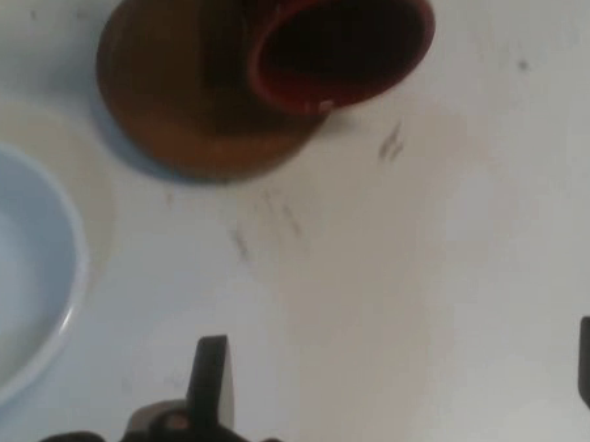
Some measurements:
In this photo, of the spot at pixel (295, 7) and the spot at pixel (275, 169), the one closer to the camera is the spot at pixel (295, 7).
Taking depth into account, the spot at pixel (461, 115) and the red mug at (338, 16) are 0.10 m apart.
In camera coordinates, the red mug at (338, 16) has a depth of 0.44 m.
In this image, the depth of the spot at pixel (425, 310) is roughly 0.43 m.
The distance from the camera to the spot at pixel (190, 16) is 0.47 m.
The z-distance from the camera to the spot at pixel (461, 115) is 0.48 m.
